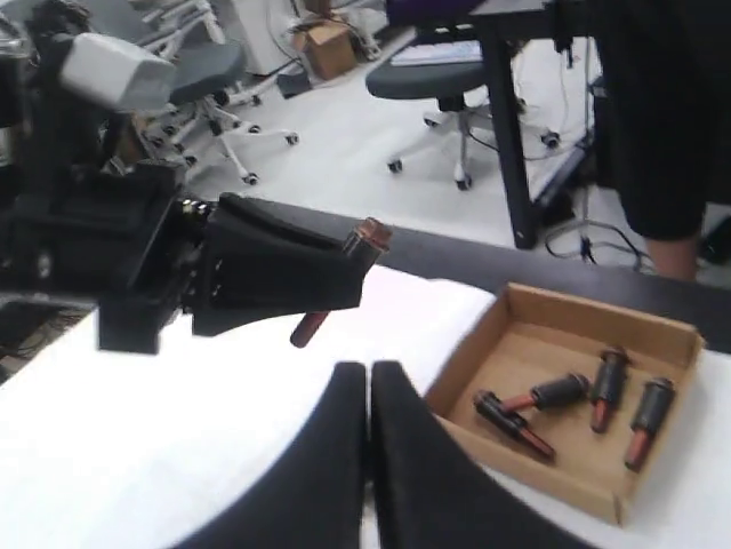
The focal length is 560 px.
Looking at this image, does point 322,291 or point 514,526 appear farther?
point 322,291

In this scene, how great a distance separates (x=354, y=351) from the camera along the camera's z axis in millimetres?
558

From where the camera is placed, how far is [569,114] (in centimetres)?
217.1

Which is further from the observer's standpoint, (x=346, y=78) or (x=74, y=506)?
(x=346, y=78)

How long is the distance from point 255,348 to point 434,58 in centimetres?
150.9

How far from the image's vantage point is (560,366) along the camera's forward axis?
0.470 metres

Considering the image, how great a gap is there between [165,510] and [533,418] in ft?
1.047

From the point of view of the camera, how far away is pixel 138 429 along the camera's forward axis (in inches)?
22.37

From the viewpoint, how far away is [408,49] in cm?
202.9

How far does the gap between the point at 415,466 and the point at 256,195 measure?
7.923 ft

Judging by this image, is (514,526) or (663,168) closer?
(514,526)

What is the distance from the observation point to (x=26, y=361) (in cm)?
165.6

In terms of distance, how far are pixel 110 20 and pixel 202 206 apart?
236.9cm

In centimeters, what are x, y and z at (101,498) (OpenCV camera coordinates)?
(-24.1, 22.7, 51.4)

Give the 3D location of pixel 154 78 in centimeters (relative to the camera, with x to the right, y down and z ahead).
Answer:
(-9.1, -7.3, 24.2)

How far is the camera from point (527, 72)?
2.600 m

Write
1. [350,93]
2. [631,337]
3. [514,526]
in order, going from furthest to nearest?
1. [350,93]
2. [631,337]
3. [514,526]

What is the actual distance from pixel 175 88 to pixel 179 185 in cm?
229.2

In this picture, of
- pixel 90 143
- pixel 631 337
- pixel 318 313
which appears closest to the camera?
pixel 90 143

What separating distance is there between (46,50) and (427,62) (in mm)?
1778

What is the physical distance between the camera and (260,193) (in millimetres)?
2423

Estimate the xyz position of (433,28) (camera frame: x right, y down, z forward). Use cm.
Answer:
(24.2, -78.8, 201.4)

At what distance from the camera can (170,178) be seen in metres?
0.245
